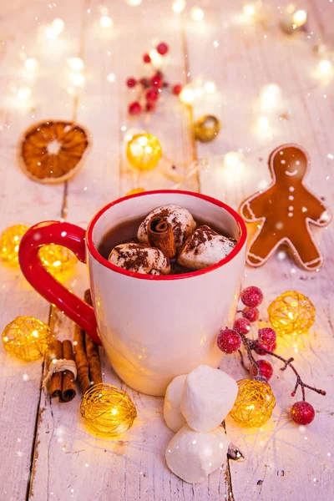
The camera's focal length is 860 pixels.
camera range to the white marshmallow on table at column 196, row 453 - 42.3cm
the white ceramic mug at column 141, row 301 camera range - 42.4cm
distance from camera to the dried orange slice at column 53, row 150 - 66.0cm
closest between the spot at pixel column 269, row 283 and the hot chocolate at column 165, row 244 - The hot chocolate at column 165, row 244
depth to the cinnamon stick at column 92, row 351 - 49.2cm
the gingerbread man cookie at column 286, row 211 distance from viewpoint - 56.5cm
the spot at pixel column 26, row 416 distance from viewpoint - 46.4cm
